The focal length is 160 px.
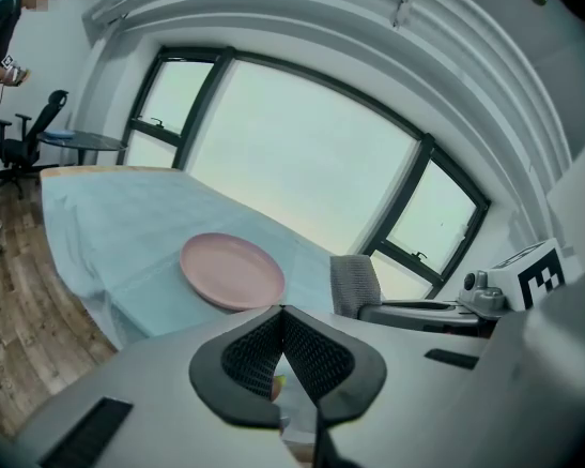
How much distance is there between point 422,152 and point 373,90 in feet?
1.805

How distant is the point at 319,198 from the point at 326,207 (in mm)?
84

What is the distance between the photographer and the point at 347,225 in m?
1.190

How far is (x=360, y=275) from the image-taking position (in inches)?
6.02

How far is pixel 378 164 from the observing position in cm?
104.5

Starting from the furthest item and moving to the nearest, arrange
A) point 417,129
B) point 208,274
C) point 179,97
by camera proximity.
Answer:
point 179,97 → point 417,129 → point 208,274

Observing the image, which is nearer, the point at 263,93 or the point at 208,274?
the point at 208,274

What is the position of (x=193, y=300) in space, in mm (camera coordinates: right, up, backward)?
(-174, -120, -247)

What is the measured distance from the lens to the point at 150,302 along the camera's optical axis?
19.3 centimetres

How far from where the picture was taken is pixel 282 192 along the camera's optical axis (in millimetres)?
1164

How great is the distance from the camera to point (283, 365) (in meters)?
0.224

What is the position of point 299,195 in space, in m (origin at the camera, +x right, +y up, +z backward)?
(0.056, 0.281, -1.160)

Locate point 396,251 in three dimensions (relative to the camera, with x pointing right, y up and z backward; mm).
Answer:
(783, -135, -1118)

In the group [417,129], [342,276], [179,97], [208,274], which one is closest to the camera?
[342,276]

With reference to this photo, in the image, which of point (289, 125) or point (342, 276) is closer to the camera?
point (342, 276)

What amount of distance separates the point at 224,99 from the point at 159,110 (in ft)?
2.495

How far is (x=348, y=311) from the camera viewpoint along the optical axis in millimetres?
147

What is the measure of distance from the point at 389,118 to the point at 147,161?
2176 millimetres

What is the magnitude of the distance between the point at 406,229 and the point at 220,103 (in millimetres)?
1790

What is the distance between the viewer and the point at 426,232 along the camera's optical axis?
1.120 metres

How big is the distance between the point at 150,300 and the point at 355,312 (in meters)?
0.292

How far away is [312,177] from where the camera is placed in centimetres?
111.5
